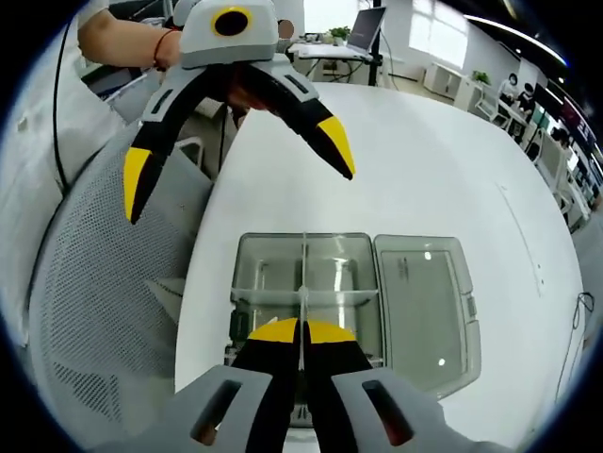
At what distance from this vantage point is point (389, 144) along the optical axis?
32.5 centimetres

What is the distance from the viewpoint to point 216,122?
0.700 meters

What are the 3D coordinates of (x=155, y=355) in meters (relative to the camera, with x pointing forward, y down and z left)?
(0.148, 0.143, 0.168)

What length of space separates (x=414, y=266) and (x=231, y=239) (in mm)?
204

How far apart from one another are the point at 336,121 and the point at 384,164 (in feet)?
0.630

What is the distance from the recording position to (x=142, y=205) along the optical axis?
0.098 meters

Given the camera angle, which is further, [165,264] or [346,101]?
[346,101]

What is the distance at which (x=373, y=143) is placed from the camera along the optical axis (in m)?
0.325

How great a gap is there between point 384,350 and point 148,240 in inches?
10.43

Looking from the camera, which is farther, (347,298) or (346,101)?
(346,101)

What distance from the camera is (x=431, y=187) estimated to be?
0.266 meters

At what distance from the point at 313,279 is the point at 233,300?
85 mm

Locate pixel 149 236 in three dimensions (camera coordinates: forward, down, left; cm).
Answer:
(18.7, 0.7, 18.3)

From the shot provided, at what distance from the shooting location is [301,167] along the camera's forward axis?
0.953 feet

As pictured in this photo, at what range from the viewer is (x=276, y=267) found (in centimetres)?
20.5

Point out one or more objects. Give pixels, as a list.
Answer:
- clear divider (303, 269)

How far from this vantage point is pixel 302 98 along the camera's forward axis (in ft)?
0.424

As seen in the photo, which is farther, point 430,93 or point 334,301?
point 430,93
